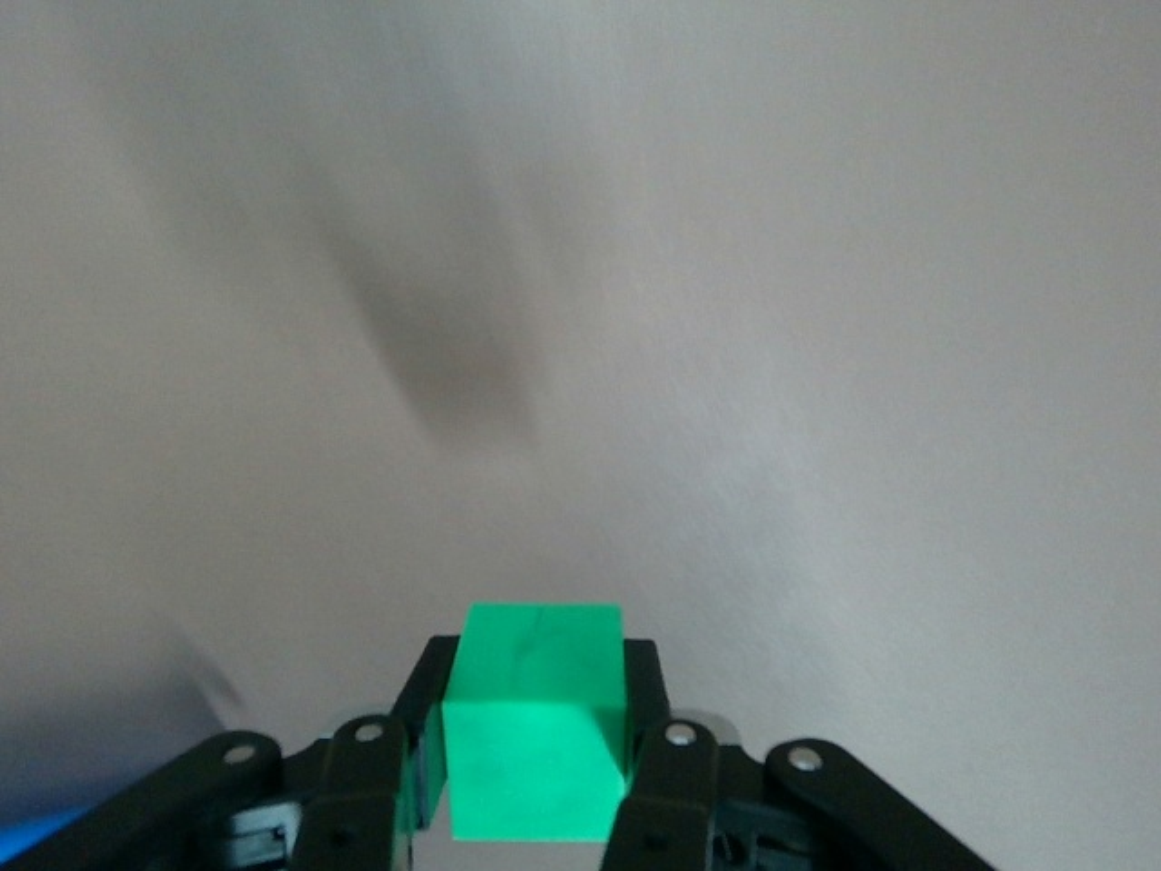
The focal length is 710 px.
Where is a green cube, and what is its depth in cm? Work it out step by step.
Location: (534, 699)
Edge pixels: (445, 723), (624, 723)
Apparent span = 624 - 445 = 179 px
Physical span ~ 3.2 cm
Depth = focal length * physical span / apparent span = 710 * 3.2 / 179 = 12.7 cm
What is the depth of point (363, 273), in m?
0.234
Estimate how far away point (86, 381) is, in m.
0.247
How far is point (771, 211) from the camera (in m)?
0.227
